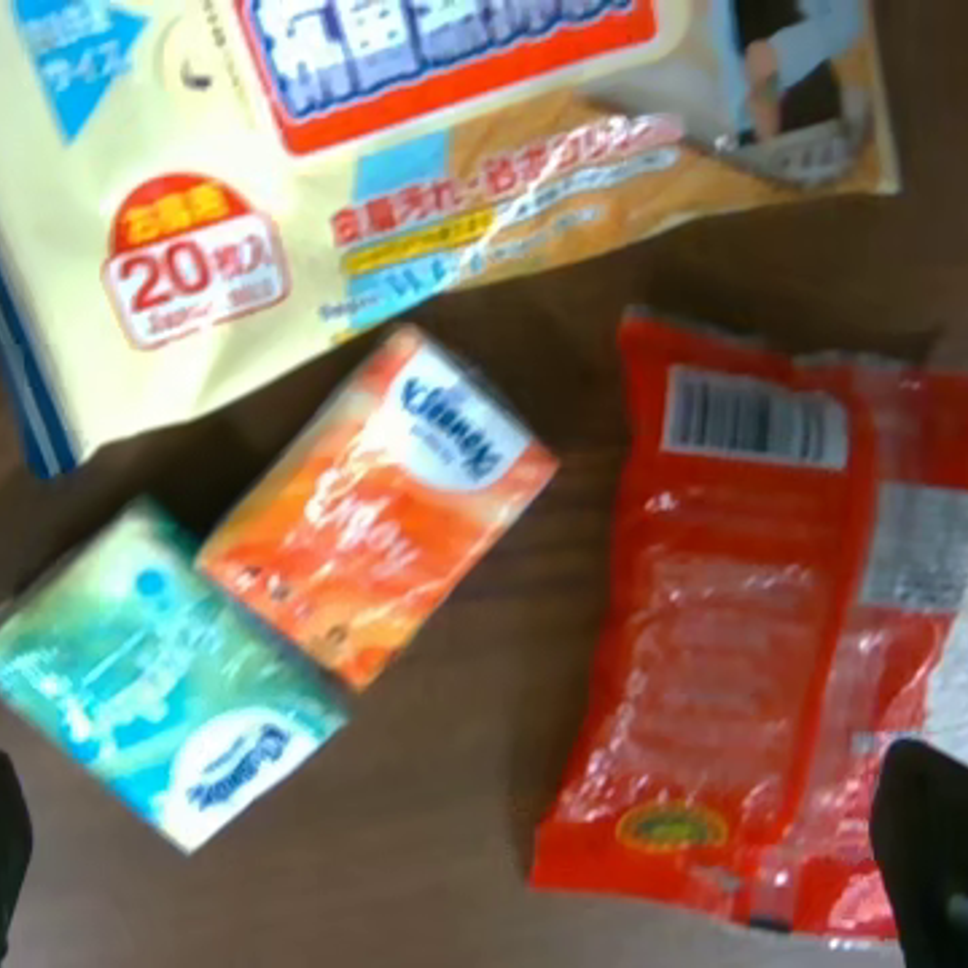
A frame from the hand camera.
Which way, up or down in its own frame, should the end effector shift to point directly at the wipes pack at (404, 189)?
up
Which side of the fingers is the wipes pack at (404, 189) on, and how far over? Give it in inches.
0.4 inches left
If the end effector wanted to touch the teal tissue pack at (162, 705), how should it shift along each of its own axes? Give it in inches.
2.7 inches left; 2.6 inches down; 3.6 inches forward
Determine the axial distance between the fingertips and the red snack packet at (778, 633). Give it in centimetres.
10.8 centimetres
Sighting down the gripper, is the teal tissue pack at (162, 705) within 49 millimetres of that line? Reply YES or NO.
NO
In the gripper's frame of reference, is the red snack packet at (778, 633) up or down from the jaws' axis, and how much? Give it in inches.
2.2 inches down
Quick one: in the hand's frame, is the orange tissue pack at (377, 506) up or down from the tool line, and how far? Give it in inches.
0.9 inches down
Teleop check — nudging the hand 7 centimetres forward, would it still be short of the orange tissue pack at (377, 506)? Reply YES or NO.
YES
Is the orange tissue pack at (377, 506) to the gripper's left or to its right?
left
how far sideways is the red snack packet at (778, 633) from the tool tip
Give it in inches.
3.2 inches right
